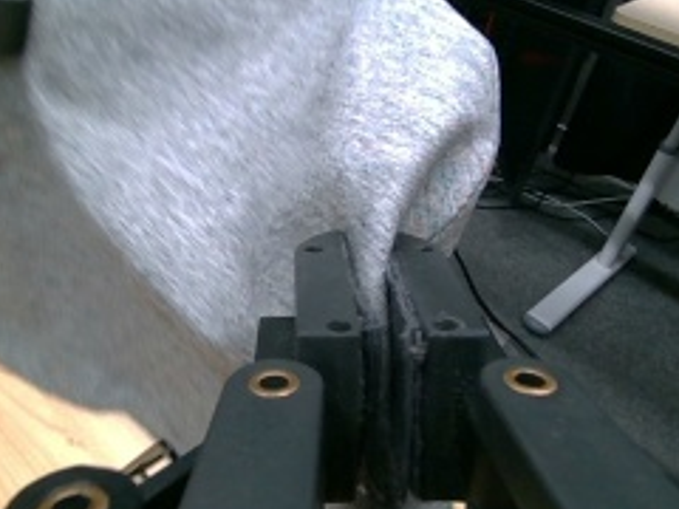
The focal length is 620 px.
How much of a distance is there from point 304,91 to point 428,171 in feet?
0.172

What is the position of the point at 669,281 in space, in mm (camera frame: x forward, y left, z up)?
(1713, -894, -72)

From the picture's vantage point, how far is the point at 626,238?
1.610m

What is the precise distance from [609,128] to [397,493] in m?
2.041

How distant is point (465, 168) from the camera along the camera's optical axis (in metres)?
0.125

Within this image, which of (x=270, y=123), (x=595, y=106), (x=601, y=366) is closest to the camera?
(x=270, y=123)

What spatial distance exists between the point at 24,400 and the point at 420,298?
1.401 feet

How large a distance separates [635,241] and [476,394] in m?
1.955

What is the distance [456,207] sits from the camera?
123 mm

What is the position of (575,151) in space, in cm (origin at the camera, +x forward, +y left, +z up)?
(201.0, -75.9, 33.4)

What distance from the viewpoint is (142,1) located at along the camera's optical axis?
16.8 cm

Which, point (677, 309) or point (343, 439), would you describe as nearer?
point (343, 439)

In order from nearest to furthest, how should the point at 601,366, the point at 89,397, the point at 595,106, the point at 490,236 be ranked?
the point at 89,397
the point at 601,366
the point at 490,236
the point at 595,106

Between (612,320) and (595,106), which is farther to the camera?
(595,106)

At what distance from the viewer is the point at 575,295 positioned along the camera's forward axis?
1.568m

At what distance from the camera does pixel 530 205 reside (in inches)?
74.18

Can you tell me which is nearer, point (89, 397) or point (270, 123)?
point (270, 123)

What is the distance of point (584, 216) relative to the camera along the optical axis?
1866mm

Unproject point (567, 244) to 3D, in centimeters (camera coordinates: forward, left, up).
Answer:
(176.9, -64.2, 2.9)

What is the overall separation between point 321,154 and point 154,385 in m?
0.110

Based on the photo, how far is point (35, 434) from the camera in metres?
0.412

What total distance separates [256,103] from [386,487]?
10.9 cm

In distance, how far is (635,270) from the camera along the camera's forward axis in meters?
1.726
